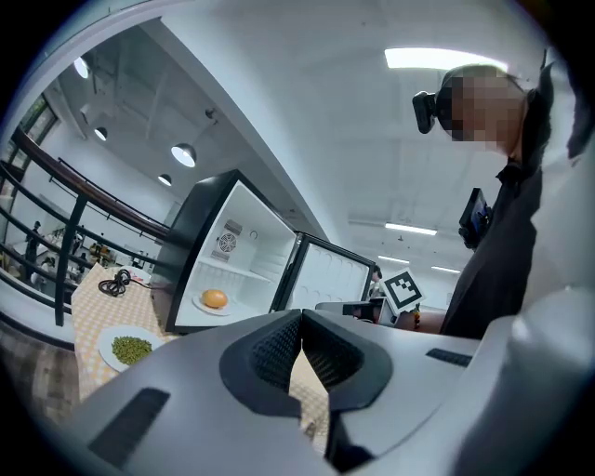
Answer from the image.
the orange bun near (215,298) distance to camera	1.4 feet
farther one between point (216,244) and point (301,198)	point (301,198)
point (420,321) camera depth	0.6 feet
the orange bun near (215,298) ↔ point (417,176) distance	12.2 feet
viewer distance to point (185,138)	7.6 feet
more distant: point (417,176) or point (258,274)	point (417,176)
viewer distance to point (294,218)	12.4 feet
